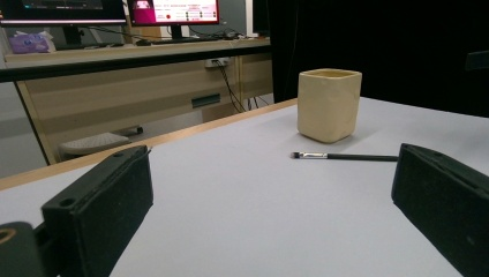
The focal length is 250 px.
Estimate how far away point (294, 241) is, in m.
0.227
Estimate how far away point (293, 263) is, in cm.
20.6
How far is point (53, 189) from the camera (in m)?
0.324
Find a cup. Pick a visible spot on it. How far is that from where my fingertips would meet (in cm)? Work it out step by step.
Where the fingertips would meet: at (266, 155), depth ≈ 11.4 cm
Cup: at (330, 85), depth ≈ 37.3 cm
Ahead = object depth − fingertip depth = 37.3 − 11.4 = 25.9 cm
Right of the fingertips ≈ 11.8 cm
Down from the fingertips ≈ -8.6 cm
Total distance = √(ahead² + right² + down²) = √(25.9² + 11.8² + (-8.6)²) = 29.7 cm
